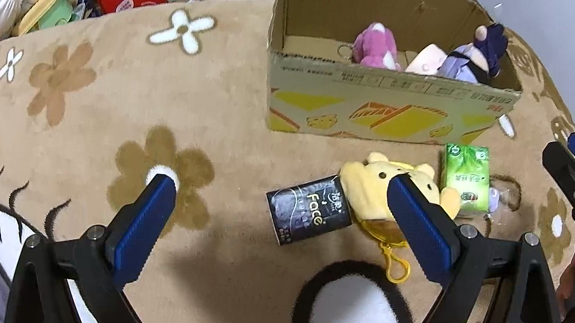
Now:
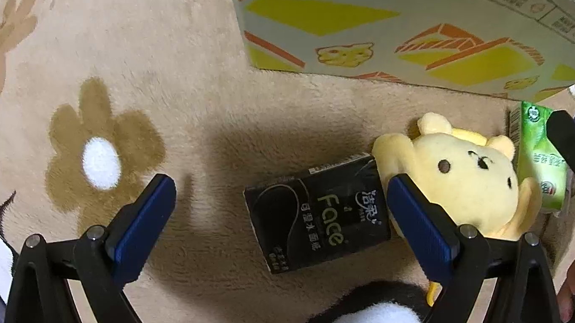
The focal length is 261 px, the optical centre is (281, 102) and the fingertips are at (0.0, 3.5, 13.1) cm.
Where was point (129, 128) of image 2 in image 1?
[188, 159]
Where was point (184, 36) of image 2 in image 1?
[226, 105]
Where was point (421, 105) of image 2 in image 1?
[371, 150]
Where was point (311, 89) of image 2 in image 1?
[303, 142]
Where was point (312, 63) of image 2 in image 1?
[304, 127]
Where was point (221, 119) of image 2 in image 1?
[251, 155]
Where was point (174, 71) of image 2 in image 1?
[220, 126]
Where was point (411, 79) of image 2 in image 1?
[364, 135]
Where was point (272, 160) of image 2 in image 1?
[281, 179]
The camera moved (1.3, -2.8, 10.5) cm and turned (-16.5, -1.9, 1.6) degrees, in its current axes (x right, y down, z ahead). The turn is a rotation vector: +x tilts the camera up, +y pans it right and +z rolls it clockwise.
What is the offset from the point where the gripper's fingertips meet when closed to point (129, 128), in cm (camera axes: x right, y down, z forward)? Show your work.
Match in image 1: (188, 159)
Lens distortion: too large to triangulate
Depth ≈ 14.2 cm
Right of the camera ≈ -9.5 cm
Down from the camera ≈ 1.6 cm
Offset = (right, down, depth) − fingertips = (-9.5, 1.6, 14.2) − (0.0, 3.5, 13.1) = (-9.5, -1.9, 1.1) cm
Between the fingers? no
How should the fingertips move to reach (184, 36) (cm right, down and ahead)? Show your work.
Match in image 1: (226, 105)
Lens distortion: too large to triangulate
Depth ≈ 15.8 cm
Right of the camera ≈ -6.3 cm
Down from the camera ≈ -4.4 cm
Offset = (right, down, depth) − fingertips = (-6.3, -4.4, 15.8) − (0.0, 3.5, 13.1) = (-6.3, -7.9, 2.7) cm
Between the fingers? no
